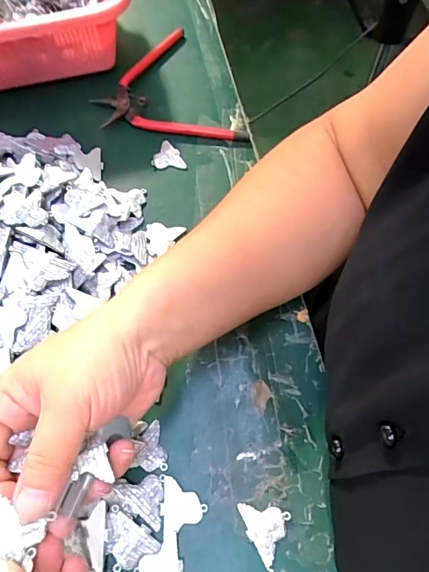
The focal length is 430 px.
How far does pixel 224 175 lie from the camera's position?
1.258ft

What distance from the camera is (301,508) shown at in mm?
255

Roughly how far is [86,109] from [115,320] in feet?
0.90

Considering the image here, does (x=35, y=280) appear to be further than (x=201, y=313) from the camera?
Yes

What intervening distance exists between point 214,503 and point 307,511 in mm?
57

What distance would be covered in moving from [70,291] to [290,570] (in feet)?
0.76

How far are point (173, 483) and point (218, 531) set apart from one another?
0.127 feet

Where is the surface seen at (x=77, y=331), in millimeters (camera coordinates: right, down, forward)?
(-72, 24, 225)

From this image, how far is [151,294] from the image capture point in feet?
0.78

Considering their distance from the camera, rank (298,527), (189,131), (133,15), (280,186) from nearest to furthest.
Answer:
(298,527)
(280,186)
(189,131)
(133,15)

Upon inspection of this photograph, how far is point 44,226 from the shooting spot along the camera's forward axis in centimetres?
32.8

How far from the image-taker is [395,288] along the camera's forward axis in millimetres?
199

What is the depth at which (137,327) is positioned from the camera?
22.9 centimetres

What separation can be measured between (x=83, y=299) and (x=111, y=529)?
15.4 centimetres

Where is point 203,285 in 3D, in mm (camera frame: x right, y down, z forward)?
(-6, 0, 252)

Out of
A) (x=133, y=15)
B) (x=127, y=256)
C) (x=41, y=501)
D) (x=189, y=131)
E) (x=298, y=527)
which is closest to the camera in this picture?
(x=41, y=501)

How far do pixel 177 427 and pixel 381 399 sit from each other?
14.4 centimetres

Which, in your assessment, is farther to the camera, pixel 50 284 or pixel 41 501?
pixel 50 284

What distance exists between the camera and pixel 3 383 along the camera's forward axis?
8.52 inches

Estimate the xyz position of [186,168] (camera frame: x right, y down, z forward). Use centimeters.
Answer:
(-2.5, -10.3, 38.5)

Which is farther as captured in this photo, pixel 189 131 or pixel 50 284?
pixel 189 131

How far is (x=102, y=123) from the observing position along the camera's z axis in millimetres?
405

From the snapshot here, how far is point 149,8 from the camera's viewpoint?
483mm
